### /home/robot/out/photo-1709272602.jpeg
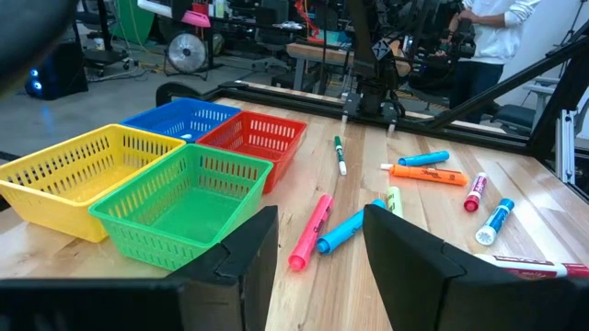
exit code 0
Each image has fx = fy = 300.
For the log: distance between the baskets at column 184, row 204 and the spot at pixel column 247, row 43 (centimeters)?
513.8

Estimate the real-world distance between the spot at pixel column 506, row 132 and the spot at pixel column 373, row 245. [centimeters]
77.9

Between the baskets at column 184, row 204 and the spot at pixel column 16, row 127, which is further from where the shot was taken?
spot at pixel column 16, row 127

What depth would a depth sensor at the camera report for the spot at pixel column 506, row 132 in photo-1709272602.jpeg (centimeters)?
70.4

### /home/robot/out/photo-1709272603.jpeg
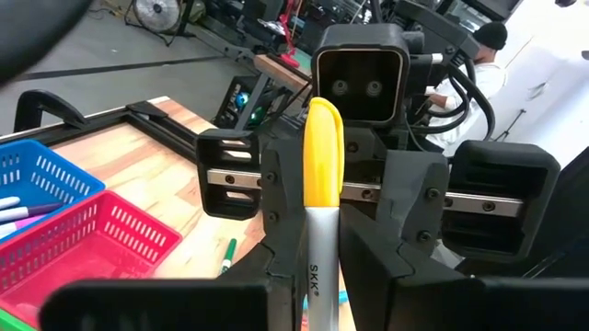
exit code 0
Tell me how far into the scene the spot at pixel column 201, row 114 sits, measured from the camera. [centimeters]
269.0

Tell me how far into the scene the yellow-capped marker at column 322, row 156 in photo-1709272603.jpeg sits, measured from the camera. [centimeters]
10.1

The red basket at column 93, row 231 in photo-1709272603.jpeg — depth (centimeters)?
36.4

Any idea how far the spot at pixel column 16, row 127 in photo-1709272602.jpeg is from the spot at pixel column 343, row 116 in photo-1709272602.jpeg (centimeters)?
277.2

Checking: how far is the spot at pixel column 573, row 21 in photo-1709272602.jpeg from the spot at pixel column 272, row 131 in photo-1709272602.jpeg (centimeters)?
459.7

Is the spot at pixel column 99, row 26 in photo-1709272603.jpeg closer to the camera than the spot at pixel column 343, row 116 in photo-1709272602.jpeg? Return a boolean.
false

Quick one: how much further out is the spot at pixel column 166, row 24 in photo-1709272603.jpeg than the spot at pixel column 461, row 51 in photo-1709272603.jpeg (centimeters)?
323.8

